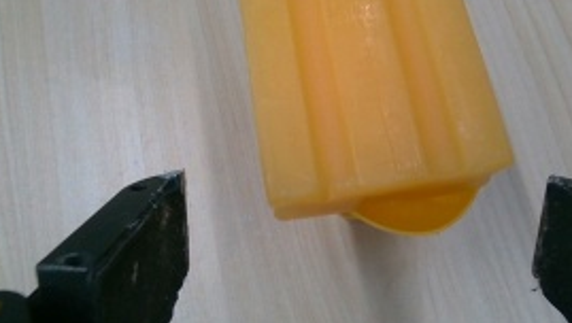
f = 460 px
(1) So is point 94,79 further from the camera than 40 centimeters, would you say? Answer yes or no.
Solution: no
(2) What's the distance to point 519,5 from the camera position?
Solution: 23.9 centimeters
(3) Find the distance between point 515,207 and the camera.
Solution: 20.7 centimeters
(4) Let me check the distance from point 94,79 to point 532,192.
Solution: 22.4 centimeters
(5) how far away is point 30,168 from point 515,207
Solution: 23.2 centimeters
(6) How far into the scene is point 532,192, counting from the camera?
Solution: 20.9 centimeters
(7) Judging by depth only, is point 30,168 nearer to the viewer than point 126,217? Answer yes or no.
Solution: no
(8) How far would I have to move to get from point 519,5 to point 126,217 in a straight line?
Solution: 24.0 centimeters
